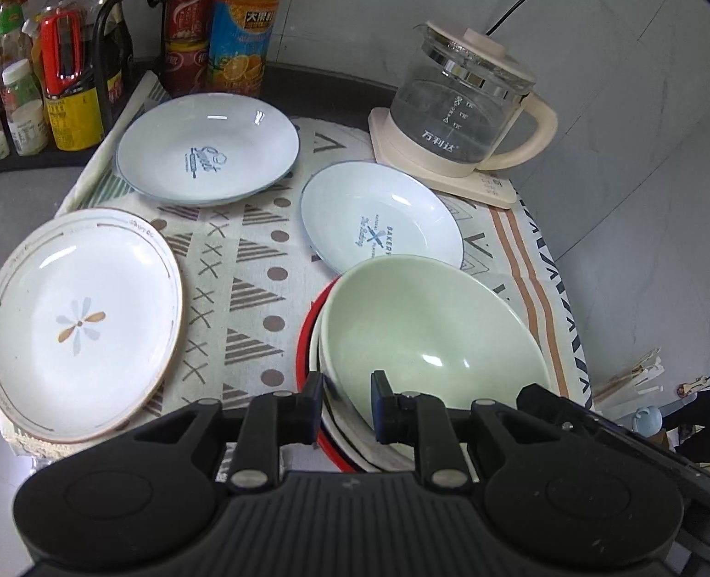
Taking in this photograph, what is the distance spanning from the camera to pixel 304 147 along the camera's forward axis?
39.1cm

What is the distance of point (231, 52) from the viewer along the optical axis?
1.048 ft

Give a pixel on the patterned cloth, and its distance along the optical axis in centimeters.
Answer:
[252,285], 28.1 centimeters

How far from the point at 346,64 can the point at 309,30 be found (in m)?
0.084

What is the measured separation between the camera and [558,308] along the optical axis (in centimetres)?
38.9

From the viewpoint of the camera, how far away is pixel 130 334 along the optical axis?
8.68 inches

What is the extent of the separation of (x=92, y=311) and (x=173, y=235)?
0.103 meters

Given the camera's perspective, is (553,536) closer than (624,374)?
Yes

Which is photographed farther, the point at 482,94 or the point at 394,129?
the point at 394,129

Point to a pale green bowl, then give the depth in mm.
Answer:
[422,327], 229 mm

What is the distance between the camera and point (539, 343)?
1.171 ft

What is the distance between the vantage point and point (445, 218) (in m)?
0.362

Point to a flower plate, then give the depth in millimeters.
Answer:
[78, 322], 209 millimeters

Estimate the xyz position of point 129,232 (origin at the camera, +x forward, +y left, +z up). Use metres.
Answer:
(0.243, 0.193, 0.050)

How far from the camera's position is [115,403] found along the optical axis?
0.615 ft

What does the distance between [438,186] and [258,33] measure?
0.298 metres

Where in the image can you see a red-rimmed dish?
(307, 331)

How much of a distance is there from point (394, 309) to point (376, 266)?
34 mm

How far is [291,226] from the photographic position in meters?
0.328

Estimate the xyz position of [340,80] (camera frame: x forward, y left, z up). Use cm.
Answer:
(44.9, 2.0, 31.7)

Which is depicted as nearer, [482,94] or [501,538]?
[501,538]
